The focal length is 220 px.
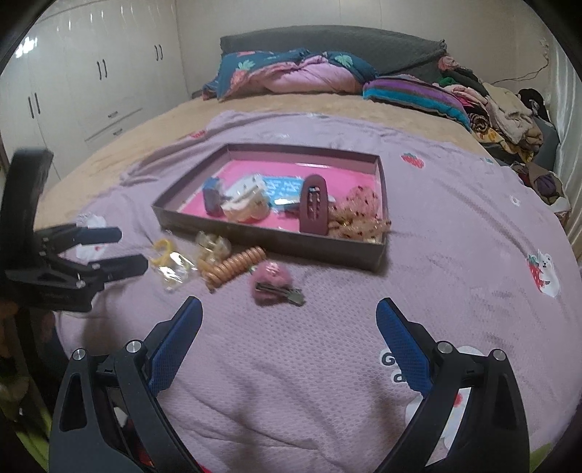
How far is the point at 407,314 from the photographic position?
0.18 m

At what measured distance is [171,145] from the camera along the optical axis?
0.48 metres

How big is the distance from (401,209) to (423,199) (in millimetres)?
60

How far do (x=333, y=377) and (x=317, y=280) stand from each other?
0.320 ft

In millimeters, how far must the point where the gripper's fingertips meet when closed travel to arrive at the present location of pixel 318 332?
72

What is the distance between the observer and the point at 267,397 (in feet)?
0.46

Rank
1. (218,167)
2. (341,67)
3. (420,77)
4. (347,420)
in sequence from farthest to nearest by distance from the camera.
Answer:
(420,77) → (341,67) → (218,167) → (347,420)

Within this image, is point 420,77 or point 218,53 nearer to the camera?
point 420,77

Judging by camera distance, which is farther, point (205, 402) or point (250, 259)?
point (250, 259)

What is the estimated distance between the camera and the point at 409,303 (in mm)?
190

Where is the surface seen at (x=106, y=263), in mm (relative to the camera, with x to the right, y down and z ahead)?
(-136, 18, 124)

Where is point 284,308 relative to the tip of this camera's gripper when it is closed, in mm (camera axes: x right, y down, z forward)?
(-5, 28, 71)

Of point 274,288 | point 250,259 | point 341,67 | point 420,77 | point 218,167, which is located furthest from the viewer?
point 420,77

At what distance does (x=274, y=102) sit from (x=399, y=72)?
4.306 feet

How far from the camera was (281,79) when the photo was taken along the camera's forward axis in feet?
3.49

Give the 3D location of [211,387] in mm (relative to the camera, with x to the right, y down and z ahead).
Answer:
(-65, 123, 146)

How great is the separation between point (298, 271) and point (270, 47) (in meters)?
2.27

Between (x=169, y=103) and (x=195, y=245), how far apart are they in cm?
278.1

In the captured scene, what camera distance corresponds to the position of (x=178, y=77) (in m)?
2.00

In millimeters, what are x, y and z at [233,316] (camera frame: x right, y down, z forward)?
(-52, 73, 195)

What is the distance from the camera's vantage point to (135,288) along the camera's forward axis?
0.22 meters

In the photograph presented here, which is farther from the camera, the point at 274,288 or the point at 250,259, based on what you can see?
the point at 250,259

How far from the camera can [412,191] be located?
32.5 centimetres

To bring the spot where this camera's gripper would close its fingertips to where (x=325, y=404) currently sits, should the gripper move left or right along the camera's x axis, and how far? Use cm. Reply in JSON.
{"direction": "right", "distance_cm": 2.6}

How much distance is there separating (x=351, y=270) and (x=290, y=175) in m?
0.21

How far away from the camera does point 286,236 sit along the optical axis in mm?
223

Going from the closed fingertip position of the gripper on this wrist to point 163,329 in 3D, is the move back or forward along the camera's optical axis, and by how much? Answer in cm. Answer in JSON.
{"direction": "back", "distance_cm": 5.1}
